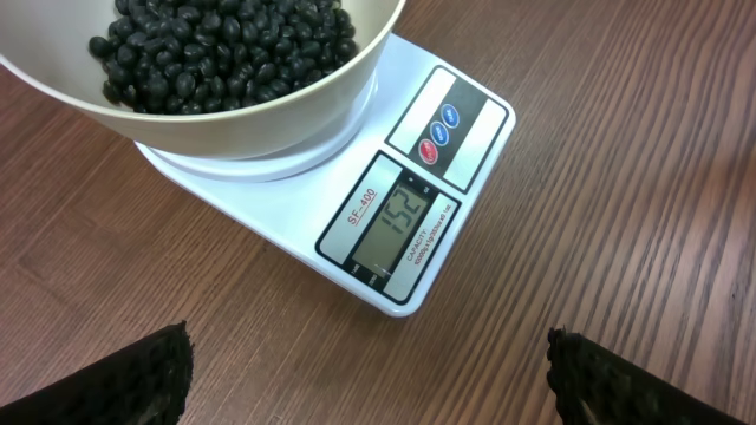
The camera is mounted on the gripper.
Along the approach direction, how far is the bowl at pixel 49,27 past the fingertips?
11.3 cm

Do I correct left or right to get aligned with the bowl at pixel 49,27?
Left

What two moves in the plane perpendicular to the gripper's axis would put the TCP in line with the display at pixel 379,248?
Right by 0.1 cm, then down by 3.4 cm

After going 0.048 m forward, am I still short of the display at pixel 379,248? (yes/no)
Yes

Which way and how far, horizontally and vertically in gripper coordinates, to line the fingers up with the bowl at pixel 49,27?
Left by 14.3 cm, then up by 7.2 cm

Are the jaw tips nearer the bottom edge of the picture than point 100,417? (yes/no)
No

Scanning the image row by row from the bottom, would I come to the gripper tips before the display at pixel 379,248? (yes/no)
Yes

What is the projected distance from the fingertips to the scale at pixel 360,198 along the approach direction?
12.0 cm

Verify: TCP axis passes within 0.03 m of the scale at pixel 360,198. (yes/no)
Yes

